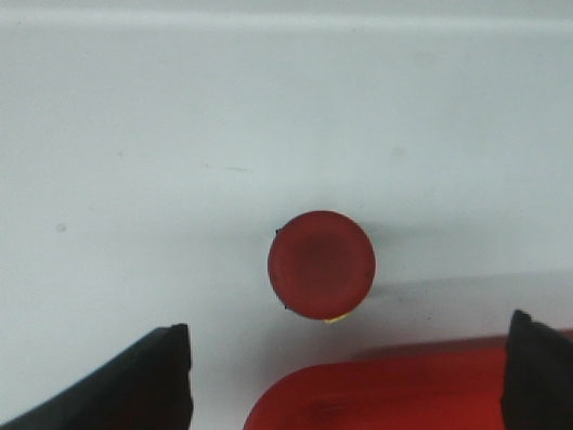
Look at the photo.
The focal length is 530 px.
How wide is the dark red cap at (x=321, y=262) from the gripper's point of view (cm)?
Best guess: 3.9 cm.

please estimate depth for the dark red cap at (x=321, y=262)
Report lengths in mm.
Somewhere near 191 mm.

